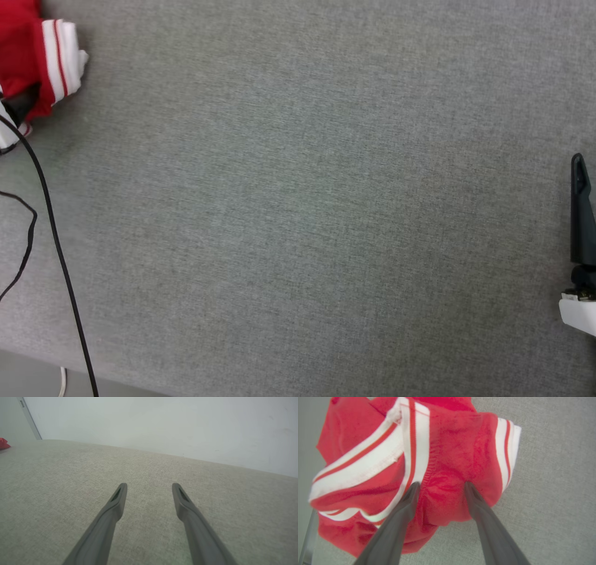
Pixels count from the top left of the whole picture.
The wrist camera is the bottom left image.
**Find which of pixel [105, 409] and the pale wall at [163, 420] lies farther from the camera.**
Probably pixel [105, 409].

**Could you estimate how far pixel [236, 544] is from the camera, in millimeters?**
Somewhere near 96 mm.

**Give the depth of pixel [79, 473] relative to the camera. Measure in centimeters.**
It's roughly 19.5 cm from the lens.

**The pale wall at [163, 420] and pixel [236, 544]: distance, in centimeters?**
It's about 42.0 cm.

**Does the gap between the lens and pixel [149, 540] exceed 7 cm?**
yes

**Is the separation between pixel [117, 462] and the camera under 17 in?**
yes

